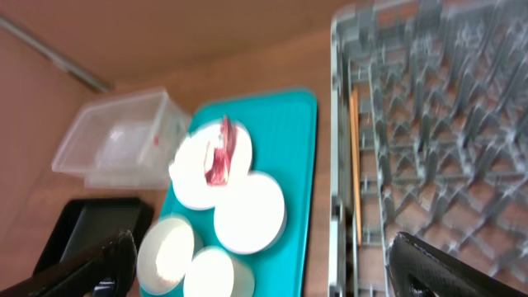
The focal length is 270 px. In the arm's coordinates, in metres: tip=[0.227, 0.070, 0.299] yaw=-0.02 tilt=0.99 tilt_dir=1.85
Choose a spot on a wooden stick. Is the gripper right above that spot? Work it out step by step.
Wooden stick: pixel (355, 112)
Spot straight below the gripper: (361, 280)
Gap right in the image ≈ 0.031 m, ignoring height (the point only appears left of the landing spot because of the viewpoint)
Gap up in the image ≈ 0.250 m
Image right, in the arm's axes = (cos(yaw), sin(yaw)) = (cos(-0.02), sin(-0.02)) = (1.000, -0.020)
Image up, in the arm's axes = (-sin(yaw), cos(yaw)) = (0.020, 1.000)
Move = gap right · image right + gap up · image up = 0.031 · (1.000, -0.020) + 0.250 · (0.020, 1.000) = (0.036, 0.249) m
Goal = tip + move = (0.227, 0.070) + (0.036, 0.249) = (0.263, 0.319) m
Length of the move = √(0.036² + 0.249²) = 0.252 m
Lined up (within 0.02 m)? 0.252 ≥ 0.02, so no
